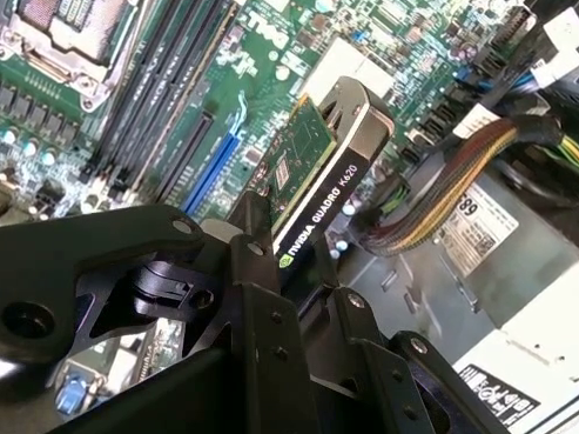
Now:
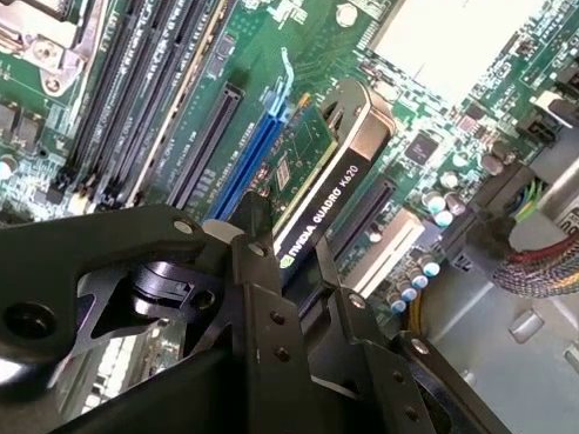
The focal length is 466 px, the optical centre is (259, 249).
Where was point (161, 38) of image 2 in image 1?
[162, 79]
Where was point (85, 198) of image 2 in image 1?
[103, 181]
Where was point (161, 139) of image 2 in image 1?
[159, 144]
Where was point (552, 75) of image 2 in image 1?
[417, 119]
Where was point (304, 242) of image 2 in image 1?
moved
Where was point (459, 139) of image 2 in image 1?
hidden
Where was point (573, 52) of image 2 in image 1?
[429, 105]
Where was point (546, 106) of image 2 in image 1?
[412, 139]
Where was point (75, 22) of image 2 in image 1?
[107, 67]
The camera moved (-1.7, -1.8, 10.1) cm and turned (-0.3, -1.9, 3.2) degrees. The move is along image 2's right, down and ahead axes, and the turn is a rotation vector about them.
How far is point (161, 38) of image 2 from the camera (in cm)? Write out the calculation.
In image 1: (162, 79)
Lens distortion: small
Corrected for the turn = (162, 79) rotated by (0.3, 1.9, -3.2) degrees = (169, 83)
Shift in y = 83 - 38 = 45 px
Pixels from centre = 83 - 249 = -166 px
Depth = (focal length * move down - pixels from centre * move ahead) / shift = (466 * (-1.8) - (-166) * 10.1) / 45 = (-838.8 - (-1676.6)) / 45 = 837.8 / 45 = 18.6 cm
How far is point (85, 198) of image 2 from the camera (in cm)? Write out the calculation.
In image 1: (103, 181)
Lens distortion: small
Corrected for the turn = (103, 181) rotated by (0.3, 1.9, -3.2) degrees = (116, 188)
Shift in x = 116 - 85 = 31 px
Pixels from centre = 116 - 259 = -143 px
Depth = (focal length * move right - pixels from centre * move ahead) / shift = (466 * (-1.7) - (-143) * 10.1) / 31 = (-792.2 - (-1444.3)) / 31 = 652.1 / 31 = 21.0 cm
